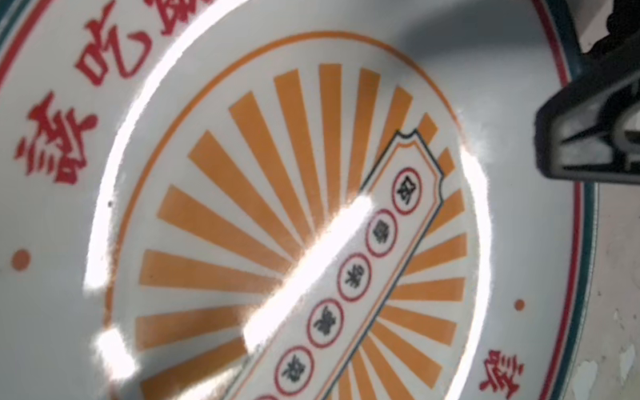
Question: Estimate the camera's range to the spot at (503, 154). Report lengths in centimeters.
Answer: Close to 15.5cm.

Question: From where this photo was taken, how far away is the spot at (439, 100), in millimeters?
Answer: Approximately 139mm.

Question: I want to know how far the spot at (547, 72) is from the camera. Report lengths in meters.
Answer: Close to 0.153m.

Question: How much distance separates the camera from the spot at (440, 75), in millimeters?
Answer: I'd say 137mm.

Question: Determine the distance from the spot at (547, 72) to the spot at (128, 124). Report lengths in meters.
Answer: Straight line: 0.114m.

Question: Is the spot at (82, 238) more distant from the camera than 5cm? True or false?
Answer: true

